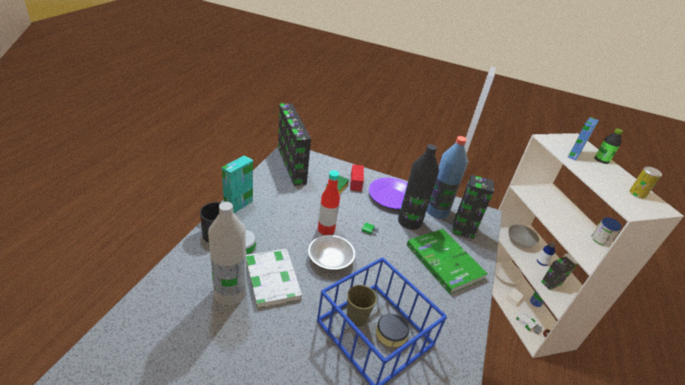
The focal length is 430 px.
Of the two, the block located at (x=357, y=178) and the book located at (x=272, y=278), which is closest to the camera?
The book.
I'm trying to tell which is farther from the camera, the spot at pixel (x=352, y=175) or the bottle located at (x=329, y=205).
The spot at pixel (x=352, y=175).
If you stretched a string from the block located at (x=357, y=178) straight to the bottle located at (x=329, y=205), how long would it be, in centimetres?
30 cm.
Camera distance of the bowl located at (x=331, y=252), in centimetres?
136 cm.
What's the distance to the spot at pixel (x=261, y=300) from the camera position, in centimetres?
116 cm.
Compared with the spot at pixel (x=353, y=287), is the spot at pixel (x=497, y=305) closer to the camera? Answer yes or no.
No.
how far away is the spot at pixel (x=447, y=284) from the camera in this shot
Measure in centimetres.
129 cm.
